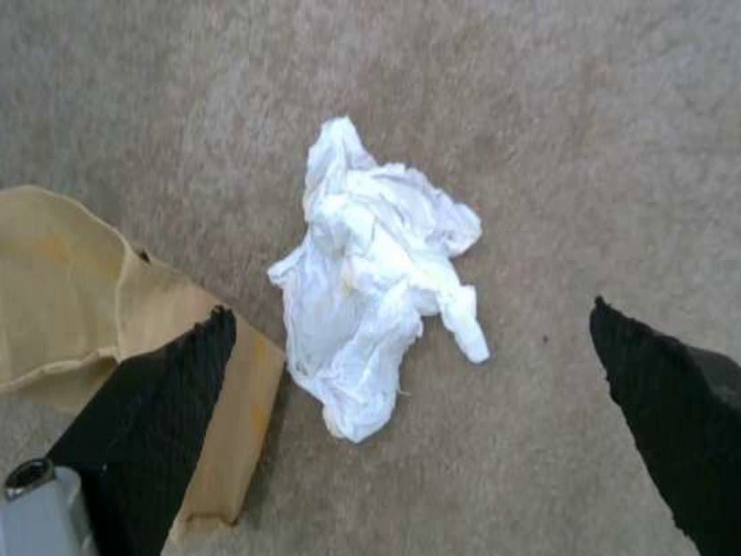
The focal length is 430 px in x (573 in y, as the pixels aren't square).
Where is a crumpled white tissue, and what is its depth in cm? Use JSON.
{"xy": [380, 276], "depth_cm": 20.0}
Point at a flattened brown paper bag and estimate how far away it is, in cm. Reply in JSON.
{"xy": [44, 279], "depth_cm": 20.7}
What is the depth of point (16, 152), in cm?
32.6
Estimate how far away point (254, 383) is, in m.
0.208
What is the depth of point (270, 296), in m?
0.245
